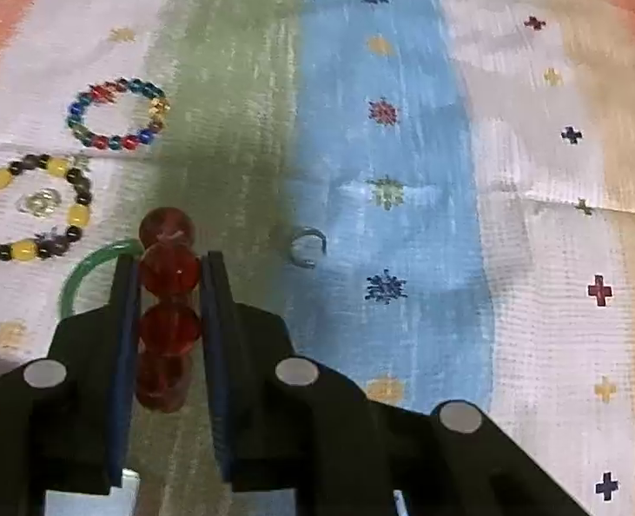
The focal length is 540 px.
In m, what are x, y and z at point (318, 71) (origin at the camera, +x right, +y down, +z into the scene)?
(0.003, -0.126, 0.351)

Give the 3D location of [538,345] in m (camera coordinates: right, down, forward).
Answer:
(0.126, 0.053, 0.283)

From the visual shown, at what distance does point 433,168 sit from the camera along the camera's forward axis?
0.33 metres

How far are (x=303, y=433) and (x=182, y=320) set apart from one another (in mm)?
49

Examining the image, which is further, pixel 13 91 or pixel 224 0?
pixel 224 0

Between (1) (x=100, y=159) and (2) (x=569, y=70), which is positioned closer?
(1) (x=100, y=159)

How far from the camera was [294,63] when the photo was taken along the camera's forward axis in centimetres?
35.2

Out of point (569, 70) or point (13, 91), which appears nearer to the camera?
point (13, 91)

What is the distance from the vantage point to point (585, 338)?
0.944ft

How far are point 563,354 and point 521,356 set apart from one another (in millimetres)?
30

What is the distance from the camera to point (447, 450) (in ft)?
0.24

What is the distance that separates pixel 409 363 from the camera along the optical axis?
0.890 feet

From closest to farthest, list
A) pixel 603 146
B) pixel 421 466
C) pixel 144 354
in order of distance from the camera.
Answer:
pixel 421 466
pixel 144 354
pixel 603 146

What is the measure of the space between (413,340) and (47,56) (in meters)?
0.32

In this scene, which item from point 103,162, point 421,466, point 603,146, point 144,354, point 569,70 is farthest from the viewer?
point 569,70

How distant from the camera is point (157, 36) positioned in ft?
1.15

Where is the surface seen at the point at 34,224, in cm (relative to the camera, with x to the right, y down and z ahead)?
(-16.2, -1.5, 27.8)

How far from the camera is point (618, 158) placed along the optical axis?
0.35 meters

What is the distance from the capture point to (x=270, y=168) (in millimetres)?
314

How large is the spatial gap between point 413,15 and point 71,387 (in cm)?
39.6

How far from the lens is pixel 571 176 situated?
0.34 metres

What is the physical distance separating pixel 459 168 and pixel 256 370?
271 mm

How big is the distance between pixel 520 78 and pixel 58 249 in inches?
13.39
